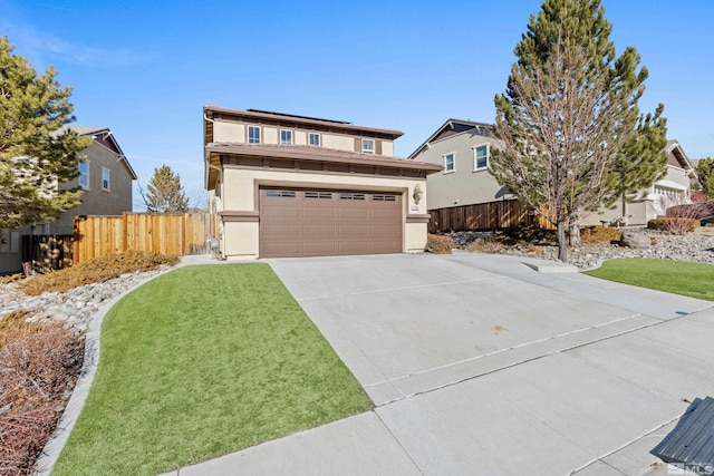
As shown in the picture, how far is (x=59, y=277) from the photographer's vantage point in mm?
9203

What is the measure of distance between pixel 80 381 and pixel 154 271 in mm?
6985

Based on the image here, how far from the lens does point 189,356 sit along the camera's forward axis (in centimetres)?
443

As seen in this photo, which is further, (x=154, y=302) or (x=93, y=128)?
(x=93, y=128)

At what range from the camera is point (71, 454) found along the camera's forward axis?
9.32ft

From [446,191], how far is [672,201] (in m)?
14.8

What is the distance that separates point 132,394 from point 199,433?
1.22 m

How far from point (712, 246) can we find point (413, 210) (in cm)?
1227

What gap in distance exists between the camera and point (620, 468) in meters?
2.63

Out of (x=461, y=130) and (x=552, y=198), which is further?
(x=461, y=130)

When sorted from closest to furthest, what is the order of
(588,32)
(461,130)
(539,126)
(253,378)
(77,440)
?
1. (77,440)
2. (253,378)
3. (539,126)
4. (588,32)
5. (461,130)

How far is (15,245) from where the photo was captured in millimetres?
13750

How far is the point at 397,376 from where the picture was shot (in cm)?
403

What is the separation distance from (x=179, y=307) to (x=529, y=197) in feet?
41.2

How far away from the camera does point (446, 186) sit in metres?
23.1

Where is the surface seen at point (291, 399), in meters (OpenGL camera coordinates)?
(-0.70, -1.74, -3.55)

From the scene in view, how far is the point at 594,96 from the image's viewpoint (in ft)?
35.9

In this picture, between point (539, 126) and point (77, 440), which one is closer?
point (77, 440)

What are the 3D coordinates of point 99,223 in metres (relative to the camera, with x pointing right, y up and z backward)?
(-9.98, 0.56, -12.84)

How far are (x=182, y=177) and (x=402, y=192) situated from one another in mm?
25878

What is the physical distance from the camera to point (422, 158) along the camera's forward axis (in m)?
24.8

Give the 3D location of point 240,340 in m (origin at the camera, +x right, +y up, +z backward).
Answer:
(-1.71, -1.50, -4.85)

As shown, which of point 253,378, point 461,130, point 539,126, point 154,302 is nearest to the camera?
point 253,378
